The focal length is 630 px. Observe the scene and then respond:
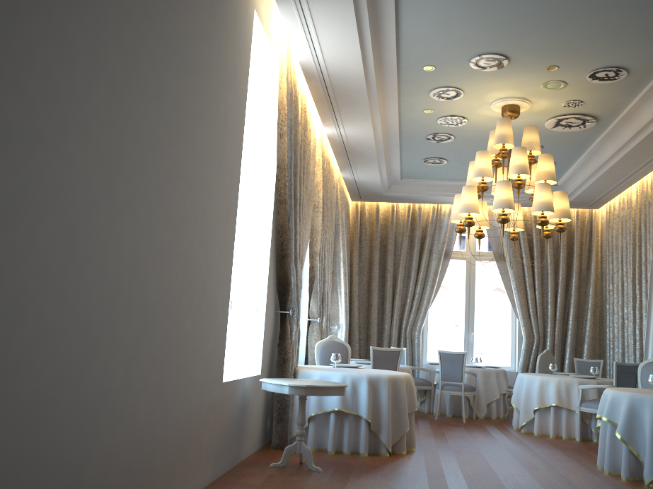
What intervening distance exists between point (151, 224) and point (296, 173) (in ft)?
11.7

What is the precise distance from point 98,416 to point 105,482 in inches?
14.7

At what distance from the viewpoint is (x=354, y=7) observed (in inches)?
218

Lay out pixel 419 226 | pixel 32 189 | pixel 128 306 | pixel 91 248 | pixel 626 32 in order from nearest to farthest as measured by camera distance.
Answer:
pixel 32 189, pixel 91 248, pixel 128 306, pixel 626 32, pixel 419 226

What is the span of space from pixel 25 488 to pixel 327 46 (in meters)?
4.94

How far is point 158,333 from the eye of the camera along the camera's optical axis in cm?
375

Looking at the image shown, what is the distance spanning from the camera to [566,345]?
1214 cm

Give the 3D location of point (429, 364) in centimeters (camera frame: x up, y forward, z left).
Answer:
(-216, 1126, -185)

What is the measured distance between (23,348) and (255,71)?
5.11 meters

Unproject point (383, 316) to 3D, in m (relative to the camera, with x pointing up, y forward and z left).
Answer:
(-1.46, 12.68, -1.16)

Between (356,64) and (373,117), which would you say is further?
(373,117)

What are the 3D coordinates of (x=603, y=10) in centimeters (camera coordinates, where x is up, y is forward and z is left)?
(217, 577, -256)

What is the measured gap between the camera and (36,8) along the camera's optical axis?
2417 millimetres

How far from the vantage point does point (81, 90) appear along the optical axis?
277 cm

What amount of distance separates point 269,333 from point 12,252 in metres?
4.60

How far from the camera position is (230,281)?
5215 millimetres

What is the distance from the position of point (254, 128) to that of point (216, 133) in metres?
2.27

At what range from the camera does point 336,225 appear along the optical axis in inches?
450

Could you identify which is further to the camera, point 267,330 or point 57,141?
point 267,330

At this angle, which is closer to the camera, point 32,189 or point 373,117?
point 32,189

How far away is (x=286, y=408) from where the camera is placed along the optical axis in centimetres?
667

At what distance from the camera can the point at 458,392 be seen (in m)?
10.1

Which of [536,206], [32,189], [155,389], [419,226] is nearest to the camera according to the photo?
[32,189]
